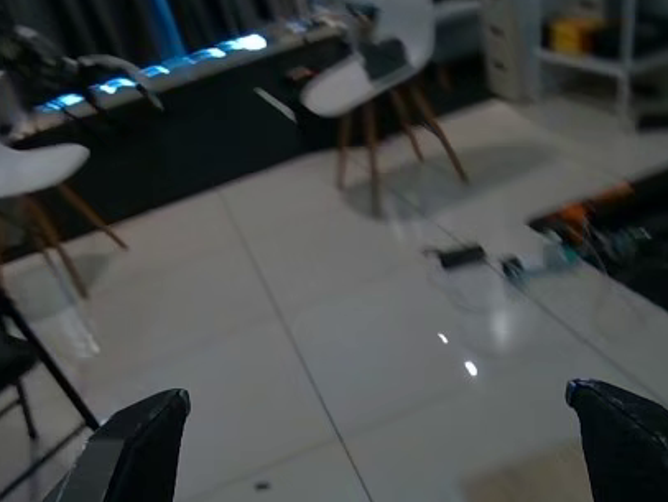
[request] Looking at this photo, is point x=579, y=387 farther from the camera than point x=639, y=432? Answer yes or no.
[reply] Yes.
[request] Which has more distance from the camera: point x=369, y=460 or point x=644, y=451?
[reply] point x=369, y=460
[request] Point x=125, y=496 from point x=352, y=433, distance, in mm?
[reply] 1262
[request] From the camera's viewpoint, is point x=125, y=496 closer in than point x=588, y=428? Answer yes or no.
[reply] Yes.
[request] How far is point x=644, y=451 away from point x=588, y=428, in mm?
[reply] 17
[request] In three-dimensional space, how far apart are point x=369, y=460 and point x=579, y=387, in mm?
[reply] 1154
[request] In this picture, how far from the camera is point x=352, y=433, in mm?
[reply] 1291
